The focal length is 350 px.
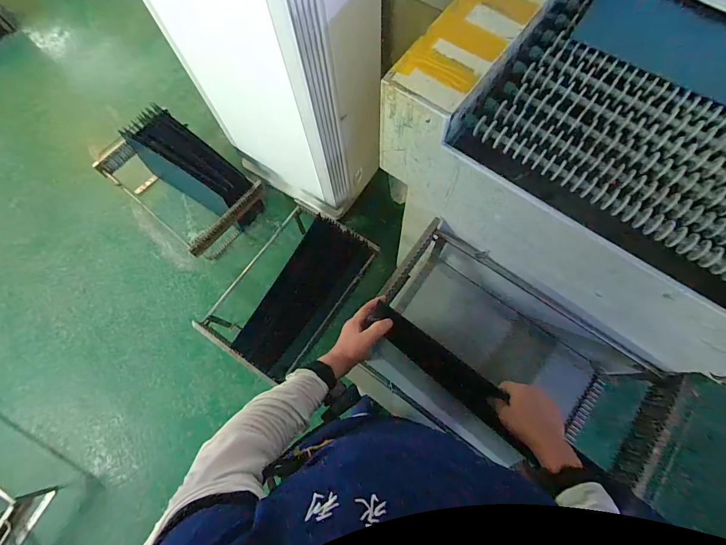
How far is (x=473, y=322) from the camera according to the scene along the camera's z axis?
1.11m

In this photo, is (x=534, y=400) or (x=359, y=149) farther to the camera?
(x=359, y=149)

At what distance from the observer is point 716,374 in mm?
678

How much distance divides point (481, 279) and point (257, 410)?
767mm

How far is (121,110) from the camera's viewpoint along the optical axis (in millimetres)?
2156

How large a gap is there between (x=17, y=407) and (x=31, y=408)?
6.4 centimetres

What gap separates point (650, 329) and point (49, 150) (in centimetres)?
286.8

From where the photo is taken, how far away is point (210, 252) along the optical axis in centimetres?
174.8

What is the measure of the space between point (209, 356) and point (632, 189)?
5.316ft

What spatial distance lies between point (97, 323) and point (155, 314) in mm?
294

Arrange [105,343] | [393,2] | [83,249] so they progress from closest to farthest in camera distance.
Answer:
[393,2], [105,343], [83,249]

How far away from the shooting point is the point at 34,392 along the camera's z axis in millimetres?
1596

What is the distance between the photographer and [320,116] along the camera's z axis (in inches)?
42.46

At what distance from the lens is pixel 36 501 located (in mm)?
1437

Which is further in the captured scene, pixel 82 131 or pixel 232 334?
pixel 82 131

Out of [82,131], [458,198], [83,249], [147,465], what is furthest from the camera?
[82,131]

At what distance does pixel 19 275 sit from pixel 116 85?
1286 millimetres

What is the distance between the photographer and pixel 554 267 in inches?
30.10

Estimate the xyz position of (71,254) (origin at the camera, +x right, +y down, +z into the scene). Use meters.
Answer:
(-1.501, -0.093, 1.821)

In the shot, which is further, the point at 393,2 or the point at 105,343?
the point at 105,343

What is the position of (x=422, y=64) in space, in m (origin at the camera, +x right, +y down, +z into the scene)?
(0.107, -0.372, 0.634)

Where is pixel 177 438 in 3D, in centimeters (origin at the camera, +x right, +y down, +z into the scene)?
(-78.3, 69.8, 149.2)

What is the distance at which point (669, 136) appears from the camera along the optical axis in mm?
715
